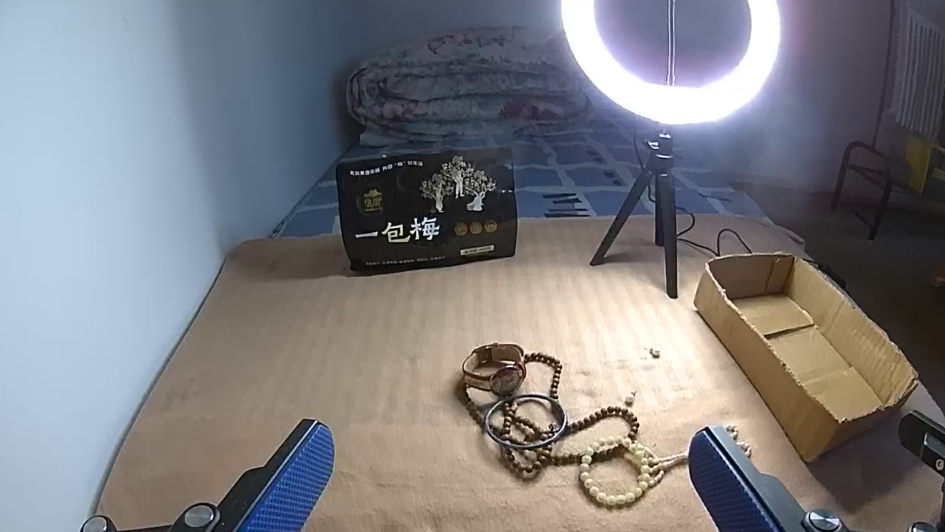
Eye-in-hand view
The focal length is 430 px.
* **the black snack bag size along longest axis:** 0.233 m
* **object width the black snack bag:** 0.150 m
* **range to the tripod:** 0.491 m
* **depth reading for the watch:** 0.420 m
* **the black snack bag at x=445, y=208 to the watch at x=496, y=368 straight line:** 0.239 m
